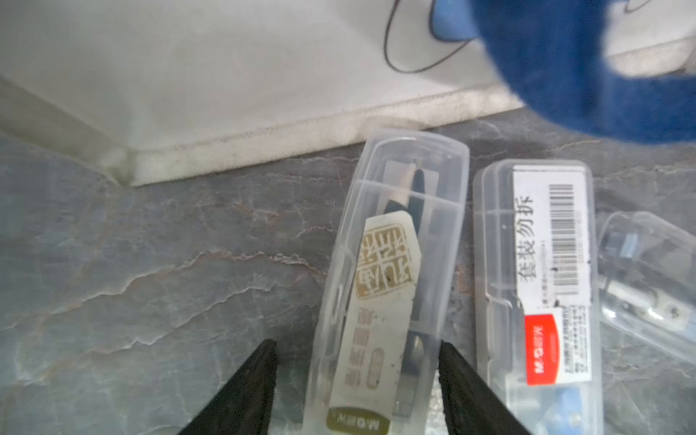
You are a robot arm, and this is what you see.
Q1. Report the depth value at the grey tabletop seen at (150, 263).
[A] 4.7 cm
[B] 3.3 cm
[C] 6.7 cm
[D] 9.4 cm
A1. D

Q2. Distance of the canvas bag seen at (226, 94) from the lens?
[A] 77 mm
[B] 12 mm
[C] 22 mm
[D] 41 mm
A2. A

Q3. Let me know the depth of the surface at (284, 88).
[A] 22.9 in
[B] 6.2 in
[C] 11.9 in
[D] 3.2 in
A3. D

